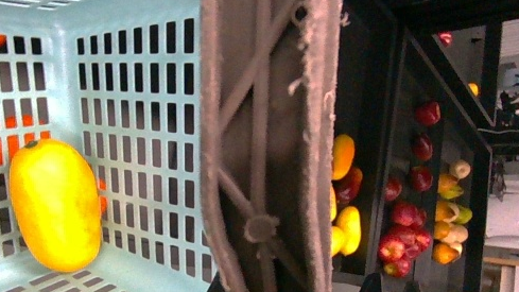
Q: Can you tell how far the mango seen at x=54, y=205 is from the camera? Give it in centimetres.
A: It's roughly 29.9 centimetres from the lens.
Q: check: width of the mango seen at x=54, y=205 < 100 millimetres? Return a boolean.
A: True
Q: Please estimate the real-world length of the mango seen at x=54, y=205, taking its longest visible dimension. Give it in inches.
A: 3.9 inches or so.
